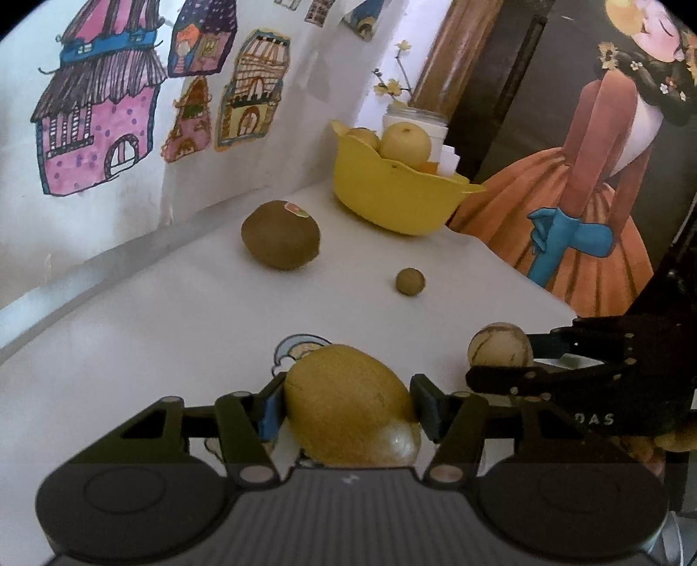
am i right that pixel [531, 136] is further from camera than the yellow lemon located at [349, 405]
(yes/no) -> Yes.
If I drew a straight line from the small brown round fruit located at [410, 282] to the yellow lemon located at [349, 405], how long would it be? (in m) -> 0.191
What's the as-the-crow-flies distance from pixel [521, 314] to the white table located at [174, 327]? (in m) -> 0.386
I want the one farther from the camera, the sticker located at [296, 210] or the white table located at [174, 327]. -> sticker
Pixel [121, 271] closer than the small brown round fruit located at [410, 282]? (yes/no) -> Yes.
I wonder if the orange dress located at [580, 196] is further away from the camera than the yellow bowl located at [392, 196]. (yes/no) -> Yes.
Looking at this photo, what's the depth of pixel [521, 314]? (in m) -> 0.379
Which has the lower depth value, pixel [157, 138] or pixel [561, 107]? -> pixel [157, 138]
